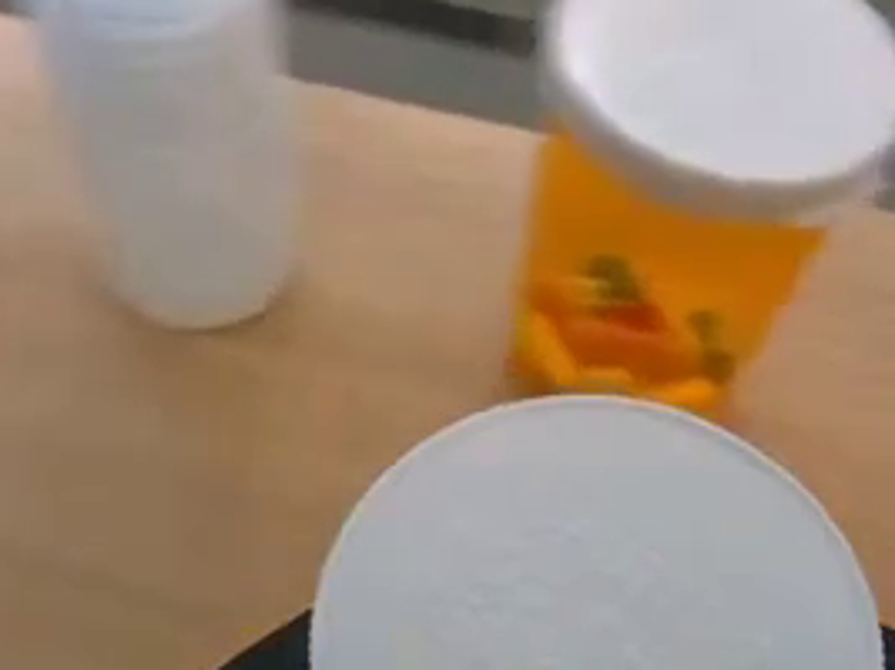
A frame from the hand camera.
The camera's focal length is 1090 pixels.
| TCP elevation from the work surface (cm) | 4.9 |
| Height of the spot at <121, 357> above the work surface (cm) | 0.0 |
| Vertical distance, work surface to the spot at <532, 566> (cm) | 7.1 |
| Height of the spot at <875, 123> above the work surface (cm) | 6.6 |
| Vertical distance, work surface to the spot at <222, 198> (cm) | 3.0 |
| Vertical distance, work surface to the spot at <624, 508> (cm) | 7.2 |
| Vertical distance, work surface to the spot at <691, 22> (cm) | 6.5 |
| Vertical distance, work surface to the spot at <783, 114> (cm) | 6.5 |
